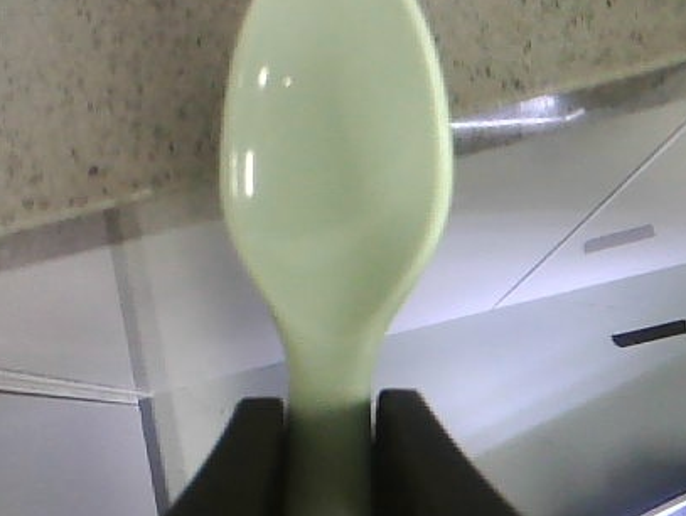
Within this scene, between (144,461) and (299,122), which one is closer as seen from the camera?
(299,122)

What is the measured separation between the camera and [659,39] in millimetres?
250

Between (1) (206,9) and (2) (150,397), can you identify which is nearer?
(1) (206,9)

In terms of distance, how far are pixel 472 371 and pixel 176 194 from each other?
33.71 inches

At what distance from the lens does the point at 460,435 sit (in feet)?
3.479

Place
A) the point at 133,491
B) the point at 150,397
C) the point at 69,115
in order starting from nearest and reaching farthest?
1. the point at 69,115
2. the point at 133,491
3. the point at 150,397

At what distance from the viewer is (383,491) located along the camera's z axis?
106mm

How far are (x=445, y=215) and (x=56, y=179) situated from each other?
0.171 meters

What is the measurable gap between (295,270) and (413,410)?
2.5 centimetres

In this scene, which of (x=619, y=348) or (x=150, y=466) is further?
(x=619, y=348)

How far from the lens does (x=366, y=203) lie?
0.375 ft

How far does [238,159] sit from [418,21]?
31 millimetres

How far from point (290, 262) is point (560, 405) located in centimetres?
100.3

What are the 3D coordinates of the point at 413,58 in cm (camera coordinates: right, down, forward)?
(0.9, -2.7, 11.1)

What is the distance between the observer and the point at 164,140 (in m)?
0.252

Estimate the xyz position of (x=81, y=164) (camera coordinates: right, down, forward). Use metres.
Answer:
(-0.080, -0.029, 0.252)

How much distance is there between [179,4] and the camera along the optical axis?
26.2 cm

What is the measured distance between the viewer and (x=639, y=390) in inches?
41.86

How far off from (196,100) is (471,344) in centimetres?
85.8

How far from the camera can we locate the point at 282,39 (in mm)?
113

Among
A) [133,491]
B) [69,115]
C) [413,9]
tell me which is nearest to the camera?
[413,9]

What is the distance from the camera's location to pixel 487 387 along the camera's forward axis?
106.4cm

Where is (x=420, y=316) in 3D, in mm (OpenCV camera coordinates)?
(87, 66, 939)
